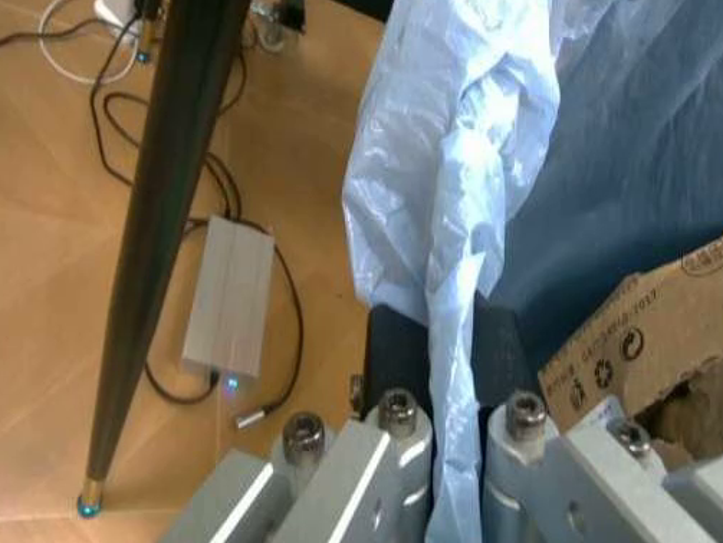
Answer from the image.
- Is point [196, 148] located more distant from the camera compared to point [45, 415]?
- No.
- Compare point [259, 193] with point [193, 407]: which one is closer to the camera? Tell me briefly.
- That would be point [193, 407].
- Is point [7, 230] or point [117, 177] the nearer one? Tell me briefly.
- Point [7, 230] is the nearer one.
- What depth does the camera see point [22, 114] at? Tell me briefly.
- I'd estimate 0.935 m.
